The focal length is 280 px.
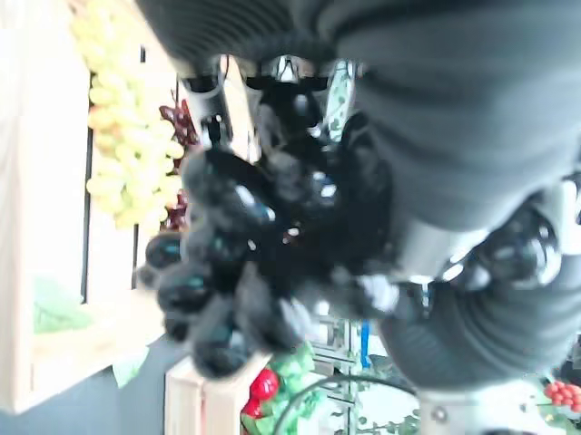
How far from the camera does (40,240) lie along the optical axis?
0.310 meters

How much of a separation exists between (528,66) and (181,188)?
0.413 metres

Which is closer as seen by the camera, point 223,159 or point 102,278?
point 223,159

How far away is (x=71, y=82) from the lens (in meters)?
0.336

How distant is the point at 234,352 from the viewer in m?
0.097

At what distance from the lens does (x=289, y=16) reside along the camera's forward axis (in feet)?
0.176

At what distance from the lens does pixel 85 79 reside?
1.154 ft

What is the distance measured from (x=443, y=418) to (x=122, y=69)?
47.8 centimetres

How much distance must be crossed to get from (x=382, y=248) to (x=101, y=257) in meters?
0.404

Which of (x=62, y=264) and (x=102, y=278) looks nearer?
(x=62, y=264)

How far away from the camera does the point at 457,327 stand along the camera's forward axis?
145mm

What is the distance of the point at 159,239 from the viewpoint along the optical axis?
0.107 meters

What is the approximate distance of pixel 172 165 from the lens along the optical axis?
41.3 cm

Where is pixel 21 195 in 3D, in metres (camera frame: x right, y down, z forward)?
(-0.154, -0.021, 0.160)

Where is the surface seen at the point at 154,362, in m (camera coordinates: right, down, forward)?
(-0.232, 0.214, 0.470)

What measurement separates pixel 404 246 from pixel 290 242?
1.58 inches

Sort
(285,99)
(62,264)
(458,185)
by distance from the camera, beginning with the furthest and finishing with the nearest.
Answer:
(62,264) → (285,99) → (458,185)

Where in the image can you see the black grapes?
[237,273]
